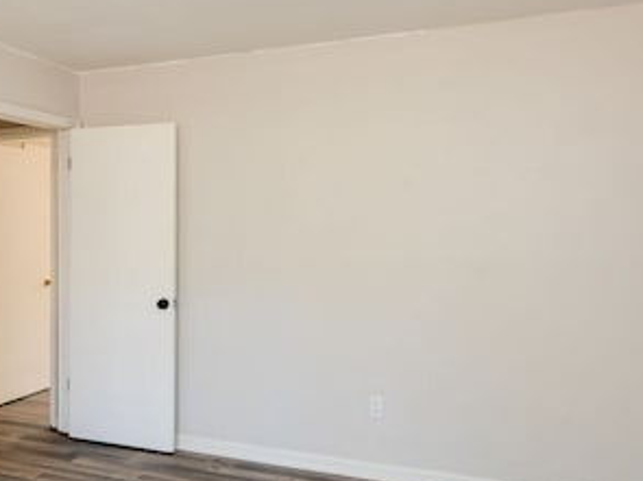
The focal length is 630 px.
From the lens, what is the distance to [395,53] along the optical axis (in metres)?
3.66

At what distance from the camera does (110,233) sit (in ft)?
13.2

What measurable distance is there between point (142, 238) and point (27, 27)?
4.77 feet

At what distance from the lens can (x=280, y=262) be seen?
3.88 m

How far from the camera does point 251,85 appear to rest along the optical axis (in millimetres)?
3903

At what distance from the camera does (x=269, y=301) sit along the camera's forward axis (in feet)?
12.8

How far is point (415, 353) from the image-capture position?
368cm

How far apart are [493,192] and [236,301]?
63.6 inches

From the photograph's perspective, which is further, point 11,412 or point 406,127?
point 11,412

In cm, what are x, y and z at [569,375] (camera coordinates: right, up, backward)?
(122, -68, -350)

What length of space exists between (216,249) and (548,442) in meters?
2.11

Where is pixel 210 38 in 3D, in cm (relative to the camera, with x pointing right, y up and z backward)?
(-65, 116, -356)

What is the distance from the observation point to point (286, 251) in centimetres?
387

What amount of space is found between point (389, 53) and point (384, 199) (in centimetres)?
82

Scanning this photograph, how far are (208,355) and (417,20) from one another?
7.64 feet

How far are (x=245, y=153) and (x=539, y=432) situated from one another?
223 cm

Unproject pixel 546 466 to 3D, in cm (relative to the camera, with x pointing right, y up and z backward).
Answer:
(112, -116, -355)

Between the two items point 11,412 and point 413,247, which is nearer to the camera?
point 413,247

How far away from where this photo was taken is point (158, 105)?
4072 mm

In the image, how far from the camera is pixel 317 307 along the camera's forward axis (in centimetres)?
382
